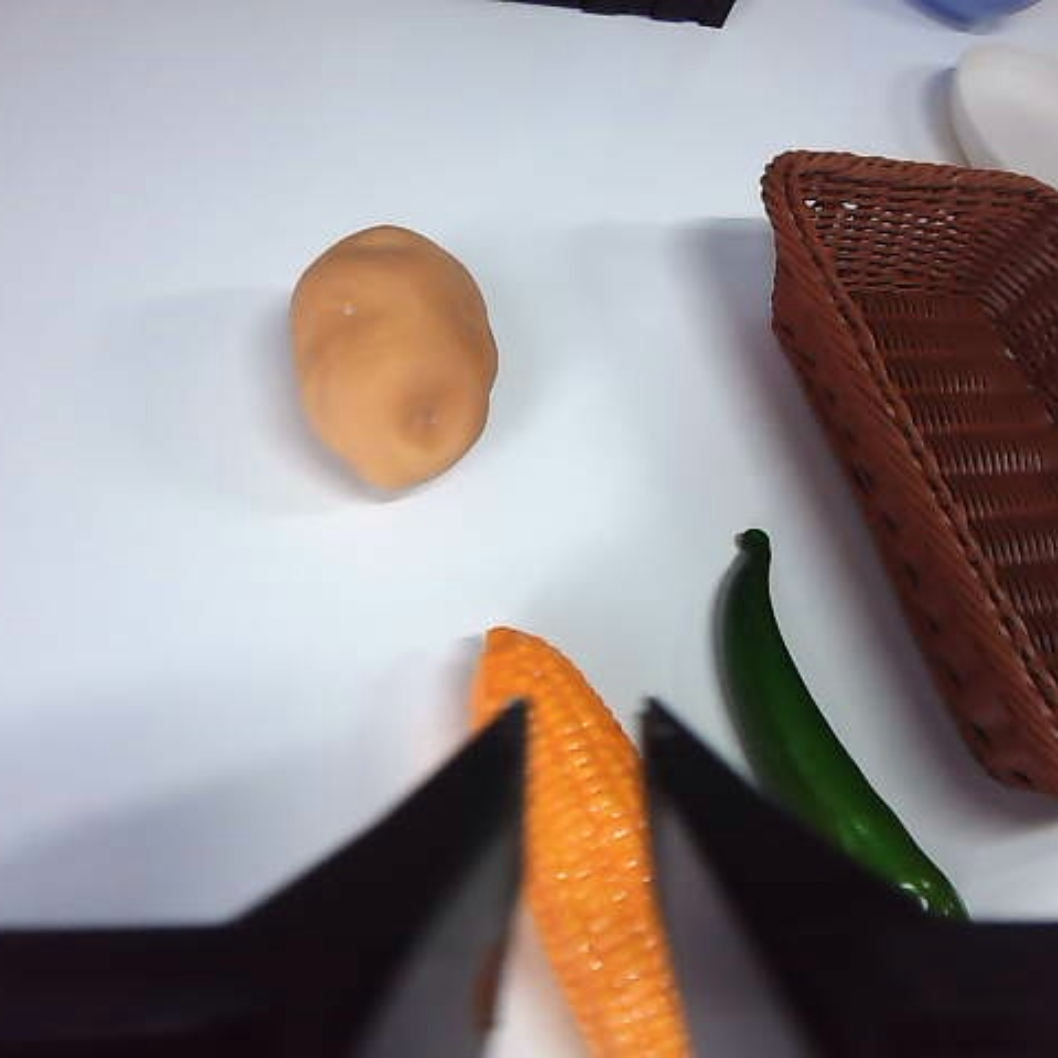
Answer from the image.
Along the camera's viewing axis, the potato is 12 in out.
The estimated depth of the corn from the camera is 10 in.
